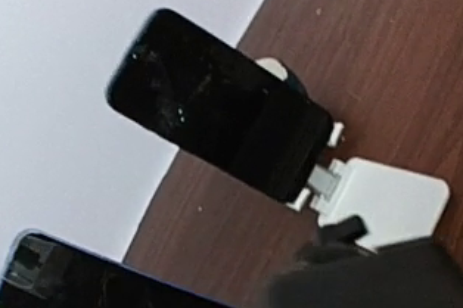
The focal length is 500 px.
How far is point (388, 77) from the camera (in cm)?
43.7
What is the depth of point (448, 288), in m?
0.076
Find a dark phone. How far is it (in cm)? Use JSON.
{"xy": [182, 81], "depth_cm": 29.0}
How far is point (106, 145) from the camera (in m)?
0.662
